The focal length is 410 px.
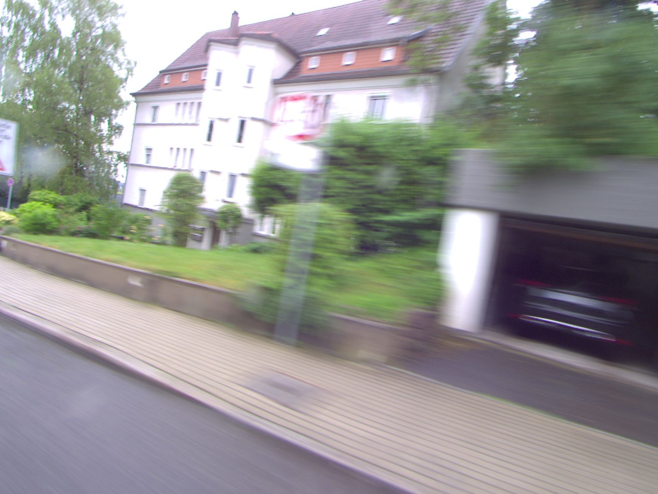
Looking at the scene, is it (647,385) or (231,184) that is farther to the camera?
(231,184)

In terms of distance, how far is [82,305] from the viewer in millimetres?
6838

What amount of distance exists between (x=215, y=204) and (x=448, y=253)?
19282mm

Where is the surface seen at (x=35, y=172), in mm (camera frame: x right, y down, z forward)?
(-20122, -4887, 28735)

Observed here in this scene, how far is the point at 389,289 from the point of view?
6261 mm

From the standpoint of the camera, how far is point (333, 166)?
8.39 m

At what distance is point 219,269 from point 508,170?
535 centimetres

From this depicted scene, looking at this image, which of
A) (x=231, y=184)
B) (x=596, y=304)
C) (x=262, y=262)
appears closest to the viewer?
(x=596, y=304)

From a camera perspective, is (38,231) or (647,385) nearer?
(647,385)

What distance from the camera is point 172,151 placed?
1126 inches

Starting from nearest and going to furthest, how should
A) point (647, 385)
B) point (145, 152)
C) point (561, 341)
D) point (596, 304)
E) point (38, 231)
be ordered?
point (647, 385) < point (596, 304) < point (561, 341) < point (38, 231) < point (145, 152)

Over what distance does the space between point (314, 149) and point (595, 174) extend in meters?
3.79

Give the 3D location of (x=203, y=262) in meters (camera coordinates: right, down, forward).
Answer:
(-2.59, 0.31, 8.52)

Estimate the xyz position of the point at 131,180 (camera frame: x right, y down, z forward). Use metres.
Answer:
(-14.85, -4.78, 31.29)

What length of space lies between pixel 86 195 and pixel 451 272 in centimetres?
2899

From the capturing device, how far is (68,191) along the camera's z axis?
29.0 metres

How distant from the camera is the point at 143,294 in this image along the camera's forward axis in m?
7.40

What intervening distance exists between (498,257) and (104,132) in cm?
3356

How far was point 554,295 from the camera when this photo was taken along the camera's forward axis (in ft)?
21.5

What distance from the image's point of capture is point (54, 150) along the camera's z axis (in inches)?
1138

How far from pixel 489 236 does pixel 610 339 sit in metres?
2.42

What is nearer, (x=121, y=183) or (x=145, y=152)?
(x=145, y=152)

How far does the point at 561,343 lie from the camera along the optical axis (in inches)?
282
